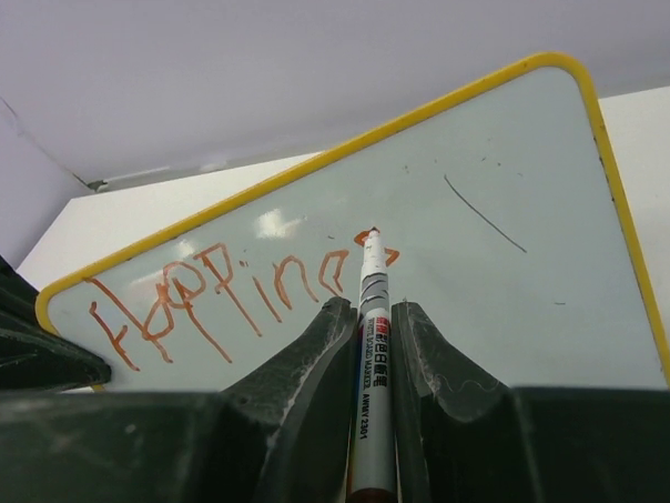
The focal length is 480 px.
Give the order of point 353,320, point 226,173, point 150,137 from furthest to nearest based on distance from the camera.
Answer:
point 150,137 → point 226,173 → point 353,320

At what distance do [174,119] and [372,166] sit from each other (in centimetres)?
58.0

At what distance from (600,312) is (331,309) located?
17.1cm

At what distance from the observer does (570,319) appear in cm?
23.6

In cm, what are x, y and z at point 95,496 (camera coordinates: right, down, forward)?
(-1.4, 1.4, 3.0)

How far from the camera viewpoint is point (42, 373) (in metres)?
0.272

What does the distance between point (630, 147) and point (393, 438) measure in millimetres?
416

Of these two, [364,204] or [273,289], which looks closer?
[364,204]

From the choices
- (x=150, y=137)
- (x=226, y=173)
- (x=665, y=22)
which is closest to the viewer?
(x=665, y=22)

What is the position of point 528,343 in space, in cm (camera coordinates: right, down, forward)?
(10.2, 4.8, 24.4)

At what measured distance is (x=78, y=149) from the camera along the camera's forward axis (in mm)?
861

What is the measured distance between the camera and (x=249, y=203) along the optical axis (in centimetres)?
23.7

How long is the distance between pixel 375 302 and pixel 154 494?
0.391ft

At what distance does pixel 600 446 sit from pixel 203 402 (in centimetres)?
2.6

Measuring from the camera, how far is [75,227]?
0.821 metres

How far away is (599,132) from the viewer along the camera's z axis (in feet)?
0.669

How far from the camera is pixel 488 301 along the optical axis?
0.239m

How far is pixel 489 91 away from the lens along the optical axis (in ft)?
0.671

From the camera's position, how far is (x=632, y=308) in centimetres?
23.0

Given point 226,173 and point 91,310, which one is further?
point 226,173

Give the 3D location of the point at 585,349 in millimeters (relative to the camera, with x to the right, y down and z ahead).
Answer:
(132, 51, 240)

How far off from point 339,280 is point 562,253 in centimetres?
11.1
